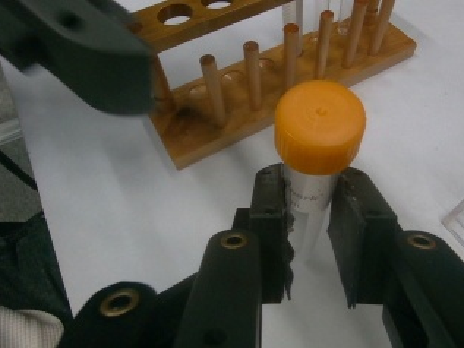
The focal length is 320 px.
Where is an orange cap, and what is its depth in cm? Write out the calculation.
Position in the image: (319, 108)
Opposite edges: (320, 81), (320, 174)
Size in the image = 174 - 81 = 93 px
True size: about 1.8 cm
Depth = focal length * true size / size in the image = 320 * 1.8 / 93 = 6.2 cm
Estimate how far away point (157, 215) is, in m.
0.22
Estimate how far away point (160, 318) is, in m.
0.06
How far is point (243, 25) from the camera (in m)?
0.34
